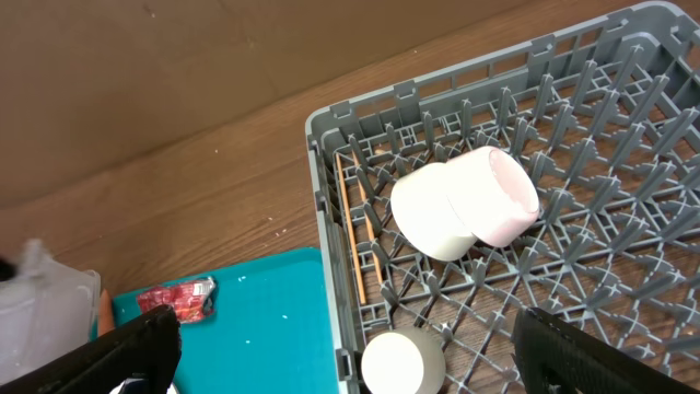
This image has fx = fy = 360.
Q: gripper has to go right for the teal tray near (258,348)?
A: no
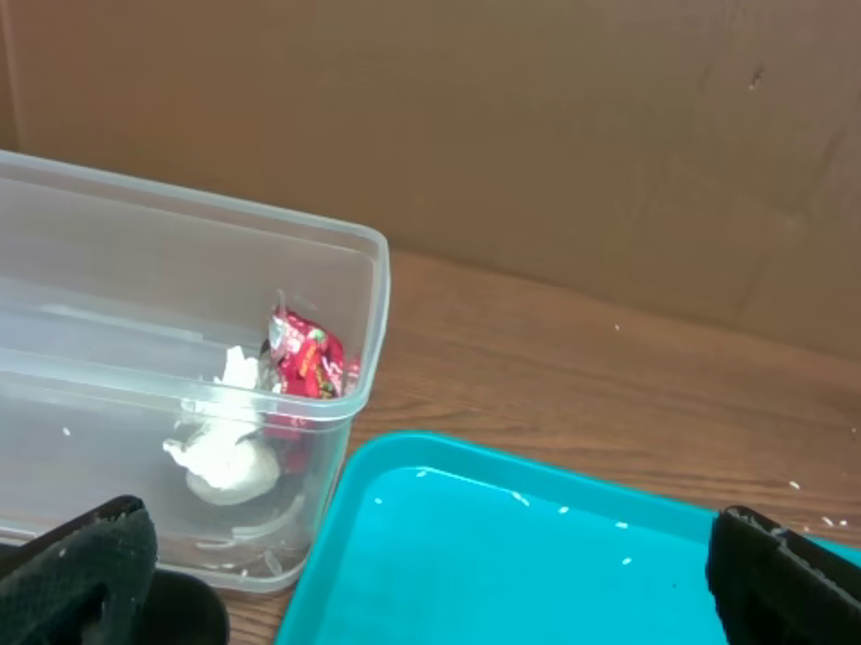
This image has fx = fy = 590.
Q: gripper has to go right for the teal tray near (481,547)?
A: yes
